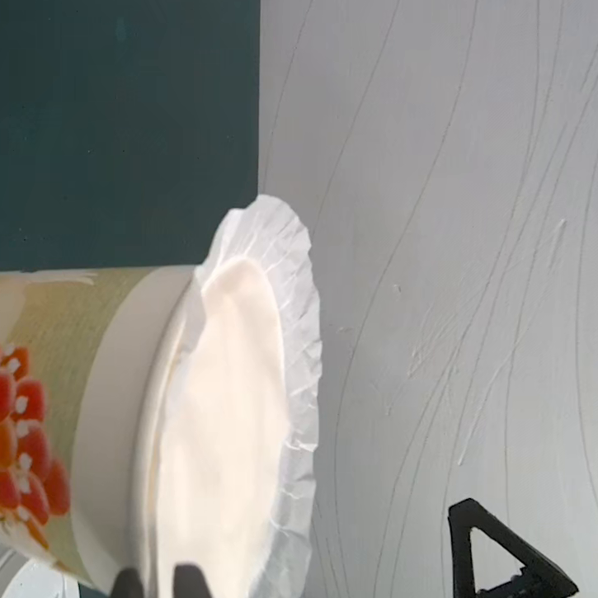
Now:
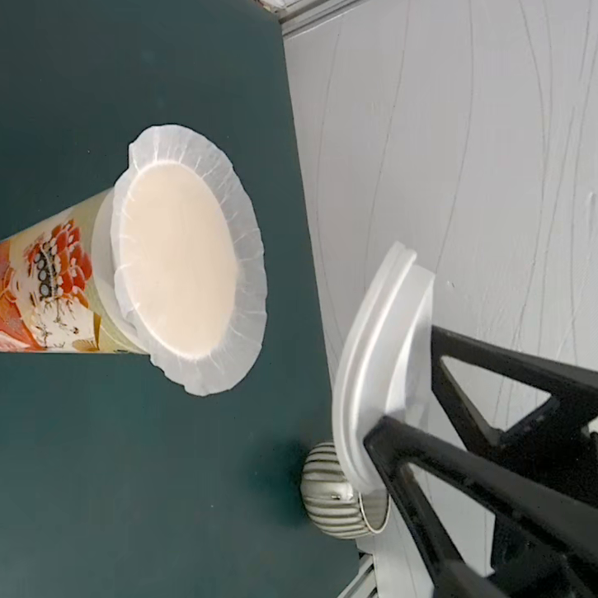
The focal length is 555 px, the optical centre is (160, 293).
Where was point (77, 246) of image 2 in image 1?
[35, 431]
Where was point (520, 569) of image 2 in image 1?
moved
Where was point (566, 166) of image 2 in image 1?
[545, 186]
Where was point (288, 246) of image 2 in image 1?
hidden
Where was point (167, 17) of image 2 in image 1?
out of view
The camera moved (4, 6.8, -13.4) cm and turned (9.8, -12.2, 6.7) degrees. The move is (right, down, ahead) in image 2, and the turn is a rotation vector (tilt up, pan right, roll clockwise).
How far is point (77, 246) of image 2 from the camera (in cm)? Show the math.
In image 1: (35, 431)
Lens distortion: small, but non-square pixels can throw off triangulation
Estimated depth: about 24.6 cm
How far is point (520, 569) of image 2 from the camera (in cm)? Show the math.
In image 1: it moved, so can't triangulate
Estimated depth: about 18.3 cm
